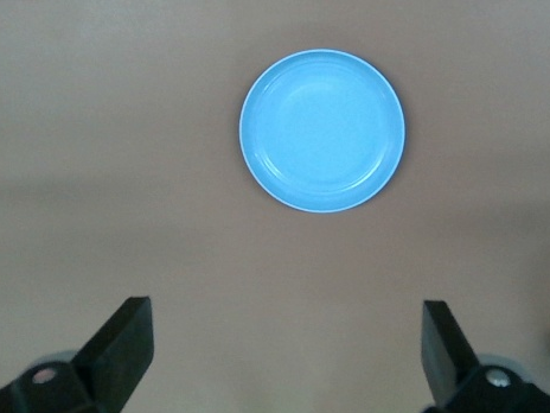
Query: Let's figure out how wide the blue plate is. Report lengths in centimeters. Leave out the unit.
Result: 20.3
